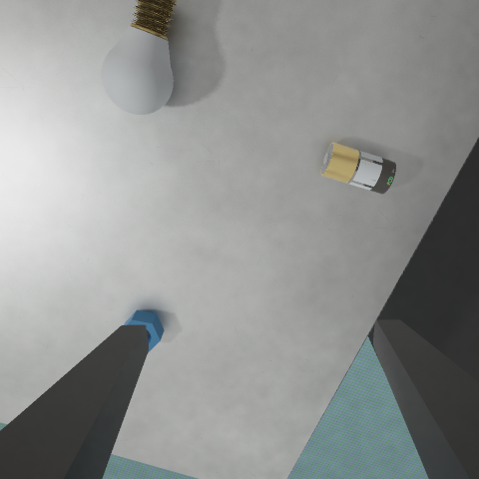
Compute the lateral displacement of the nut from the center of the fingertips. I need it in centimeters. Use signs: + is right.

-9.2

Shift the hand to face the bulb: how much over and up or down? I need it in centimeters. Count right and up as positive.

-7.4, 7.7

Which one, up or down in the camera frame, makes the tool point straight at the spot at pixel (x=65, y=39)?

up

